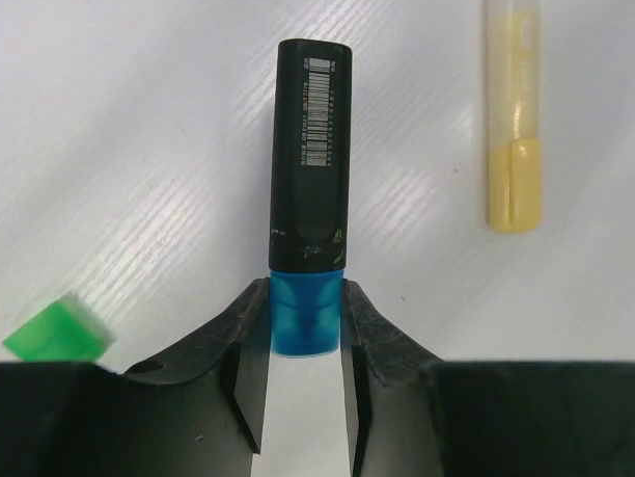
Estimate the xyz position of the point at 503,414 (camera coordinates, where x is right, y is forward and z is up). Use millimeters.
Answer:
(15, 31, -14)

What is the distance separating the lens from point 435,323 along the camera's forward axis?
0.208 m

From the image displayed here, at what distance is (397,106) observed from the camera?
0.189 m

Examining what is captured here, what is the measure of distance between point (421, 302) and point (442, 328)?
0.75 inches

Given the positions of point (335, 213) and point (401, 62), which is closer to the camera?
point (335, 213)

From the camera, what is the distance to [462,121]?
19.5cm

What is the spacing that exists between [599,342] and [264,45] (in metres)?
0.238

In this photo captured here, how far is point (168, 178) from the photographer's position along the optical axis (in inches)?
6.97

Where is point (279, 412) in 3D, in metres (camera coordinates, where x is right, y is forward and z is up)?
(-0.019, 0.201, -0.086)

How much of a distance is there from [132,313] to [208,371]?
0.132 m

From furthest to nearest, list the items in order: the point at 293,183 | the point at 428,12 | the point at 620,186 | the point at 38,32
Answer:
the point at 620,186
the point at 428,12
the point at 38,32
the point at 293,183

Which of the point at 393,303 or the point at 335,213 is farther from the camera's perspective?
the point at 393,303

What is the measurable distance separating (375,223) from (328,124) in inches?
3.05

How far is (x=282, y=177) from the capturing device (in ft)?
0.425

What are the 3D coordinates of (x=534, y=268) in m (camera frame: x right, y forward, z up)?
(0.115, 0.213, -0.016)

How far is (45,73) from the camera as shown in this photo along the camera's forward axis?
16.3 centimetres

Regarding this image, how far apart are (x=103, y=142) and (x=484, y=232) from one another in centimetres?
18.2

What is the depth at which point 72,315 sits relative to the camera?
175 mm

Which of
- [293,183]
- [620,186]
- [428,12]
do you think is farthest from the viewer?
[620,186]

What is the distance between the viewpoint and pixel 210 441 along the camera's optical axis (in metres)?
0.064

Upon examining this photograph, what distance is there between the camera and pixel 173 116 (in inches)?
6.84

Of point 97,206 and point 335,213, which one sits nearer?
point 335,213

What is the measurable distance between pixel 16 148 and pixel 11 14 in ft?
0.167
